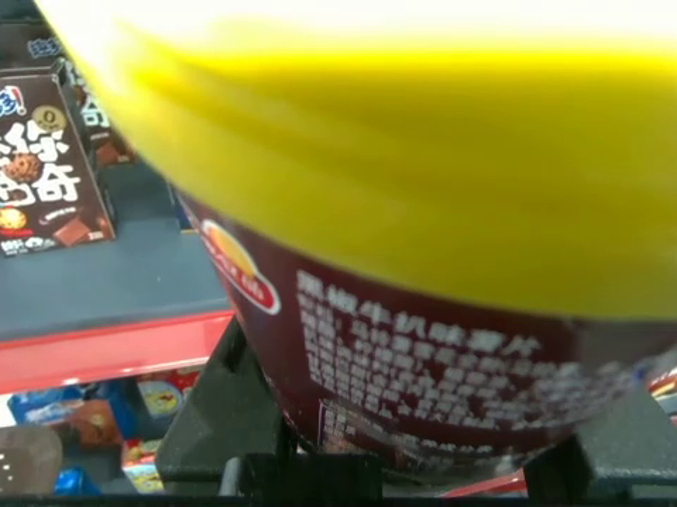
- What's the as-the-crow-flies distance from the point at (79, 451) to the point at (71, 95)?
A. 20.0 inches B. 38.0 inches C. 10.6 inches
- A. 20.0 inches
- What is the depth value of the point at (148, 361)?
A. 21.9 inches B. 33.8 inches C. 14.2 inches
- C. 14.2 inches
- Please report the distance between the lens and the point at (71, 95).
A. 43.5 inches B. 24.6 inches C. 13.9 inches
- C. 13.9 inches
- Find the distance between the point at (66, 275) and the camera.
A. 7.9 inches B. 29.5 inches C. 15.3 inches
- C. 15.3 inches
